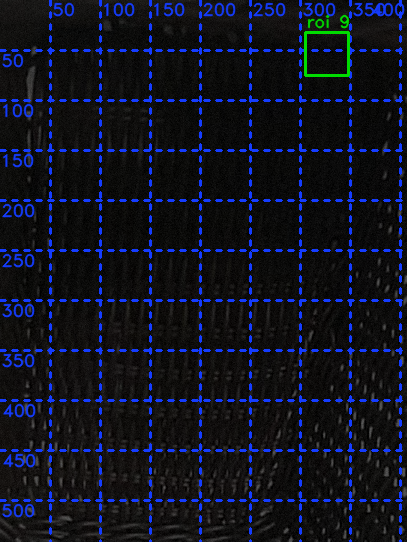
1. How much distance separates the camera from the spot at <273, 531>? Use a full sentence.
In this image, the depth of the spot at <273, 531> is roughly 374 mm.
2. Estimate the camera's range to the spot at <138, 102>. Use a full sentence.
The depth at the spot at <138, 102> is 306 mm.
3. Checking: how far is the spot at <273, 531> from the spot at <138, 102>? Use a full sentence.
As the crow flies, the spot at <273, 531> to the spot at <138, 102> is 198 mm.
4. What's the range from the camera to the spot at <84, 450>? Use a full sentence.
From the lens, the spot at <84, 450> is about 376 mm away.
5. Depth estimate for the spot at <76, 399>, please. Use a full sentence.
Along the camera's viewing axis, the spot at <76, 399> is 365 mm out.
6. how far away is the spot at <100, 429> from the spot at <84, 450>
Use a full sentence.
The spot at <84, 450> and the spot at <100, 429> sit about 14 mm from each other.
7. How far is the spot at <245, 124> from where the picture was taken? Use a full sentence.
Looking through the camera, the spot at <245, 124> is about 308 mm away.
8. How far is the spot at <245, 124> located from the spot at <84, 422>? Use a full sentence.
The real-world distance between the spot at <245, 124> and the spot at <84, 422> is approximately 151 mm.
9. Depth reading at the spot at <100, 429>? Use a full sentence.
The image puts the spot at <100, 429> at a depth of 371 mm.
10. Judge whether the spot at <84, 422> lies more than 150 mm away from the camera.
Yep.
